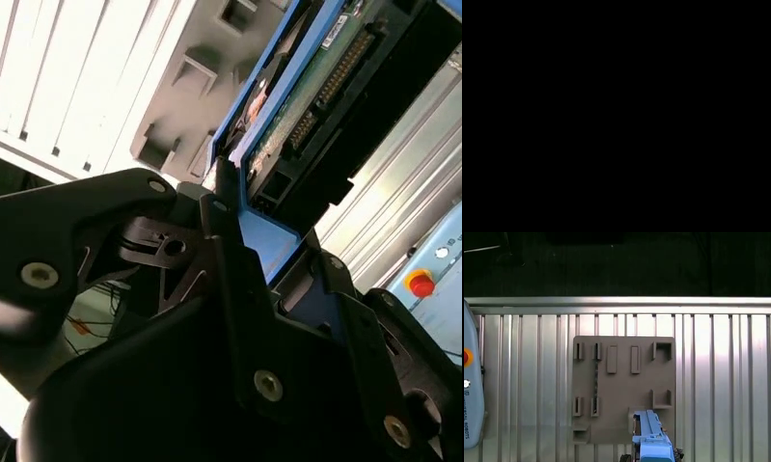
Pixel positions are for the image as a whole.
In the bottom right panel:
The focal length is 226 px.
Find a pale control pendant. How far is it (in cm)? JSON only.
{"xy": [466, 397], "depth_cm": 41.8}
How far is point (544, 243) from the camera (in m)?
1.285
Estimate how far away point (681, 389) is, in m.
0.459
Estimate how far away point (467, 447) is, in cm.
41.8
